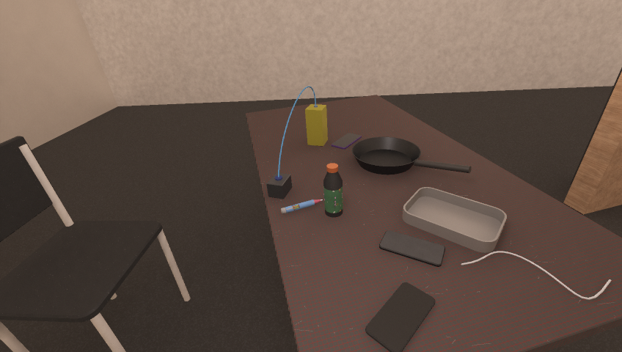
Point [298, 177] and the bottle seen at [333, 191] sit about 26.6 cm from each other.
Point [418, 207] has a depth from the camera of 84.8 cm.
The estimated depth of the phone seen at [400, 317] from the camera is 56.1 cm.
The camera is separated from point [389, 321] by 55.6 cm.
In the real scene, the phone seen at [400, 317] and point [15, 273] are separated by 126.6 cm, point to point.
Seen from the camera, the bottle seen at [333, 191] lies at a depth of 79.7 cm.
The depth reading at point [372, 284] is 63.8 cm.
